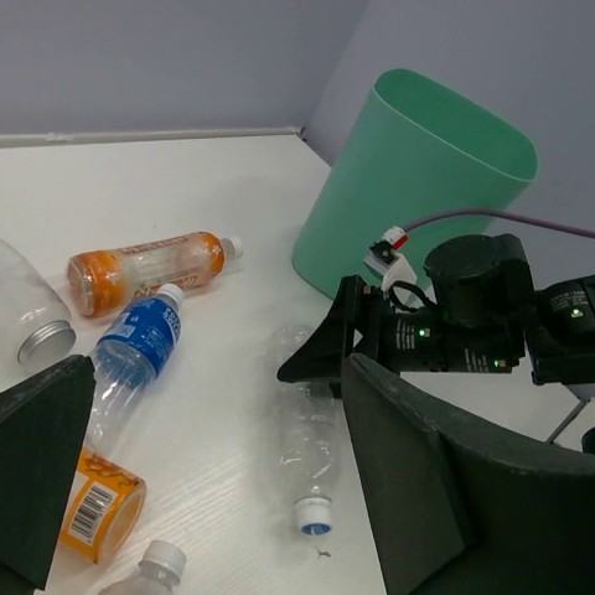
[request] After a horizontal flip of the picture, would the orange juice bottle at 105,278 sit further to the right or left than the white cap at 312,511?
[reply] right
[request] In the picture, is moving to the orange juice bottle at 105,278 from the centre a move away from or towards the left edge?
[reply] towards
